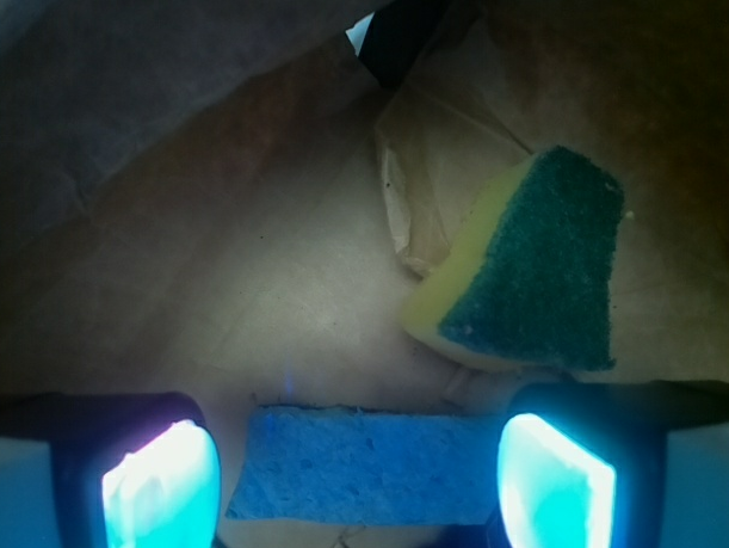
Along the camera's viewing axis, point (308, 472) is 4 in out.
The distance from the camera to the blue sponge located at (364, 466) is 4 in.
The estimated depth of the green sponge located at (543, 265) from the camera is 3 in.
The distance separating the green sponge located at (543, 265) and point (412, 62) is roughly 3 in.
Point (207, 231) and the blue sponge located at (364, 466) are 3 in apart.
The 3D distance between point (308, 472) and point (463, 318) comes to 2 in.
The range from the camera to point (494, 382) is 5 in.
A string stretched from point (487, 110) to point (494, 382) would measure 3 in.
